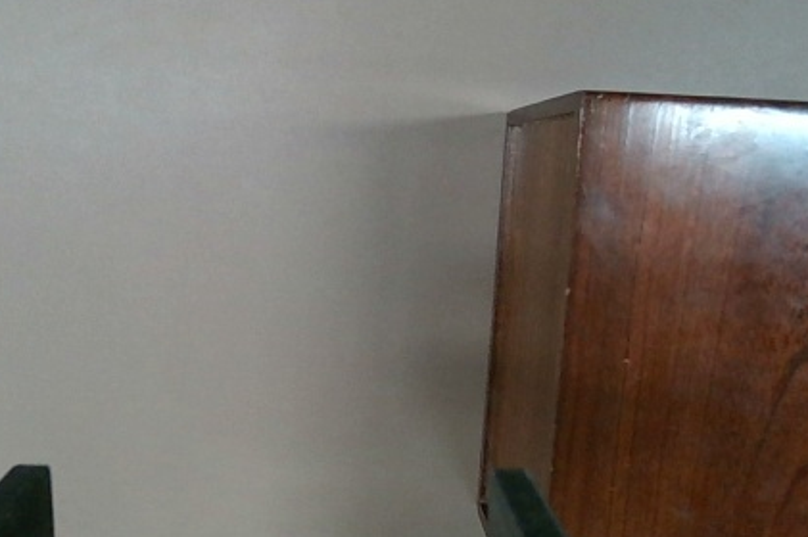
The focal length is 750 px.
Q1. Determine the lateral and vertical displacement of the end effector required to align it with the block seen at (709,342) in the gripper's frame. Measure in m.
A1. 0.232 m right, 0.025 m down

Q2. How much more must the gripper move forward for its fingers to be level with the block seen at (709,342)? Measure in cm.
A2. 25.3 cm

